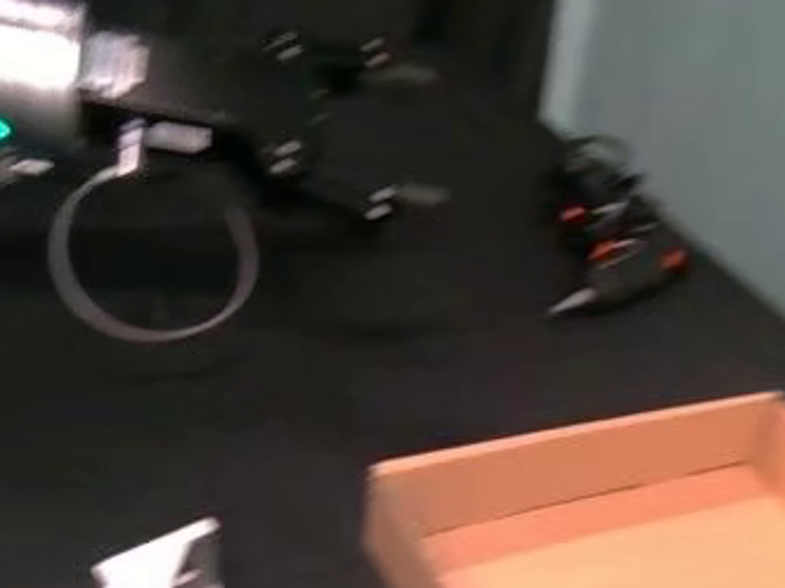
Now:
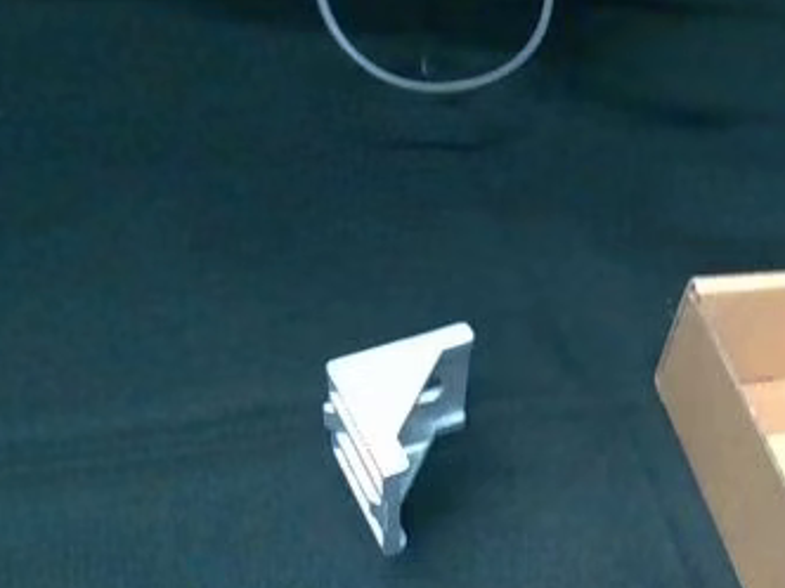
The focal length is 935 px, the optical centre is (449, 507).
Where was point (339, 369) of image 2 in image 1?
[107, 568]
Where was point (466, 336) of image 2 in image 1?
[211, 527]
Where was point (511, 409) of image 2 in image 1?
[259, 577]
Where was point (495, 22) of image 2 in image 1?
[215, 272]
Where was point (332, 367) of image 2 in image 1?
[101, 567]
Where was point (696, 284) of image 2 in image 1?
[373, 469]
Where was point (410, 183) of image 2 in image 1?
[155, 409]
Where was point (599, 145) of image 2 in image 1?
[307, 362]
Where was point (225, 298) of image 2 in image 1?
[7, 521]
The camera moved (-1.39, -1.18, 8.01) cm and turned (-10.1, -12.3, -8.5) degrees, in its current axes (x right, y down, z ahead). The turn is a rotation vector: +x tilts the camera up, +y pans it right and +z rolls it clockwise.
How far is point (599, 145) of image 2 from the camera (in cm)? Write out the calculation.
In image 1: (307, 362)
Lens distortion: small
With the camera's turn undone = (307, 362) rotated by (10.1, 12.3, 8.5) degrees = (543, 183)
Parallax in x = 543 - 599 = -56 px
Pixels from centre = 543 - 449 = 94 px
Depth = (focal length · move right - pixels from centre · move ahead) / parallax = (935 · (-1.39) - 94 · 8.01) / (-56) = (-1299.65 - 752.94) / (-56) = -2052.59 / (-56) = 36.7 cm
